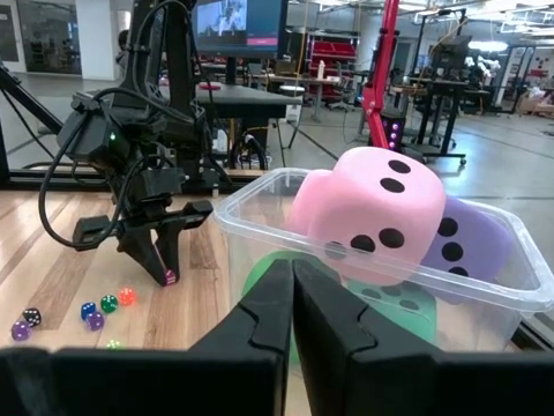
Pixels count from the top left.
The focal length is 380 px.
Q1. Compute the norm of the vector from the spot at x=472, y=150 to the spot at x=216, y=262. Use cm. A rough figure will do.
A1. 556cm

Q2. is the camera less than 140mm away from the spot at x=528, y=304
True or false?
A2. False

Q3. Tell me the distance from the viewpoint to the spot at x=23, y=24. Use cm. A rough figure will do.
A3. 476cm

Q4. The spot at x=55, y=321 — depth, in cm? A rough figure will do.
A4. 38cm

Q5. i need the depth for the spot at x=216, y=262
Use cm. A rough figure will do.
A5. 52cm

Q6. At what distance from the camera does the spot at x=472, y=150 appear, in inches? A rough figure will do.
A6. 208in

